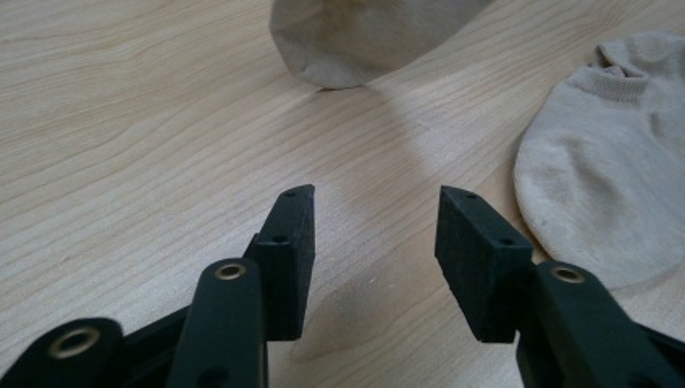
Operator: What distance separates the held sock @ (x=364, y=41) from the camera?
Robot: 15.4 cm
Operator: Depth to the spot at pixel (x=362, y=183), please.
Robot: 16.0 cm
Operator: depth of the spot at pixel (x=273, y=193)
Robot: 15.5 cm
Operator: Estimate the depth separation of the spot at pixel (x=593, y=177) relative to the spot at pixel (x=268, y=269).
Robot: 8.1 cm
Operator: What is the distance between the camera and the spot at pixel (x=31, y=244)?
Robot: 13.7 cm
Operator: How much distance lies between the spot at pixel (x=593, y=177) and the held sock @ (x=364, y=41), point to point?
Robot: 11.9 cm
